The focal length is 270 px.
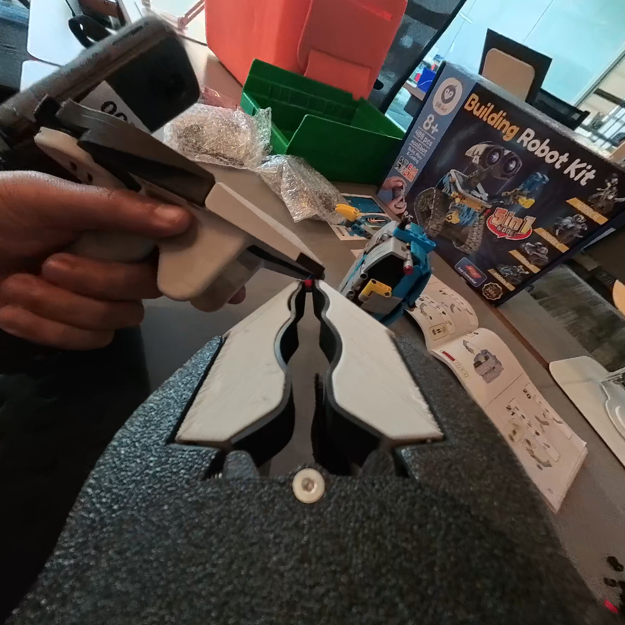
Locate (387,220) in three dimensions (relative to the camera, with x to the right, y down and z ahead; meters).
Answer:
(0.145, -0.177, 0.528)

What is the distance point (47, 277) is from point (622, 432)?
2.042ft

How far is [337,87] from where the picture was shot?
0.615 meters

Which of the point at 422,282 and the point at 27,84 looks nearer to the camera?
the point at 422,282

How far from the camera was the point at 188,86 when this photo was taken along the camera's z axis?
18.2 cm

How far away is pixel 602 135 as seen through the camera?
283.8cm

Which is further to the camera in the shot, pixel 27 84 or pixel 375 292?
pixel 27 84

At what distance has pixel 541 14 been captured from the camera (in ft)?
9.548

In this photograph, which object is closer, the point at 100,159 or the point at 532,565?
the point at 532,565

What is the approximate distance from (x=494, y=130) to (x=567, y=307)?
2.779 metres

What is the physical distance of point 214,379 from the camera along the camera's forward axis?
79mm

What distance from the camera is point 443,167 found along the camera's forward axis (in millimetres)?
458

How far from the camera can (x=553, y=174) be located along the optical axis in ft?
1.170

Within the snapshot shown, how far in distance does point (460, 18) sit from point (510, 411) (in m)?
5.264

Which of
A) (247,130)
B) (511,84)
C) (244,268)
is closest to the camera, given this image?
(244,268)

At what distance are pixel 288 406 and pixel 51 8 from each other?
3.121ft

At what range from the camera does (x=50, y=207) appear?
0.117 metres

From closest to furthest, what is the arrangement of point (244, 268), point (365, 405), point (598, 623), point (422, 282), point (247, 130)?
1. point (598, 623)
2. point (365, 405)
3. point (244, 268)
4. point (422, 282)
5. point (247, 130)

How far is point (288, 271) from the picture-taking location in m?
0.171

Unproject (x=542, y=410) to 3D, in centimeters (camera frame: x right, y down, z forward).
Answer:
(28.7, 12.2, 34.5)

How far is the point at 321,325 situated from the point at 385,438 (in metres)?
0.050

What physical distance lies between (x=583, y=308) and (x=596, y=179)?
3.029 m

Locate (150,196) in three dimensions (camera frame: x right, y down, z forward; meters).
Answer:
(-0.081, -0.058, 0.136)
